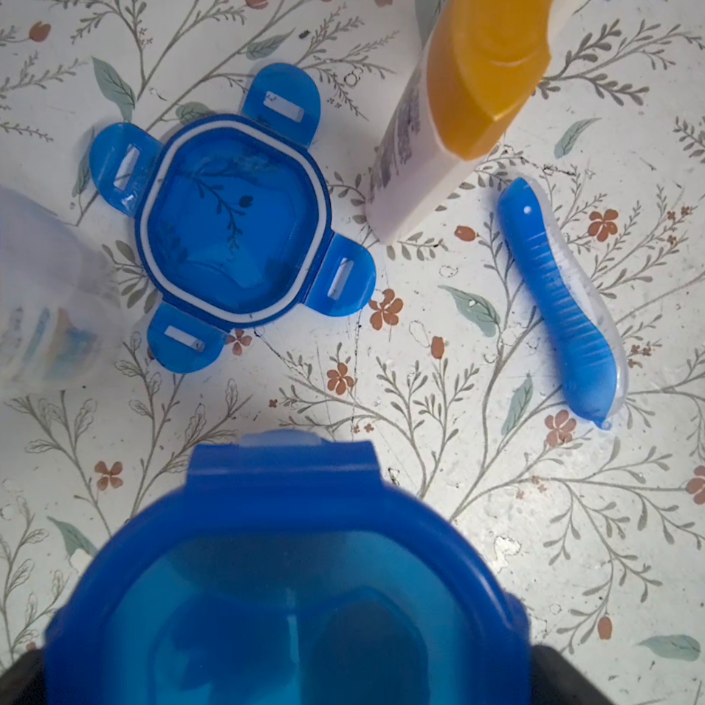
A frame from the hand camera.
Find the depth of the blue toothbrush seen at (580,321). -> Around 21.5 cm.
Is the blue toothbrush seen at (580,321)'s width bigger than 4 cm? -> no
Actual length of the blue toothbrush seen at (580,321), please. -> It comes to about 10.6 cm.
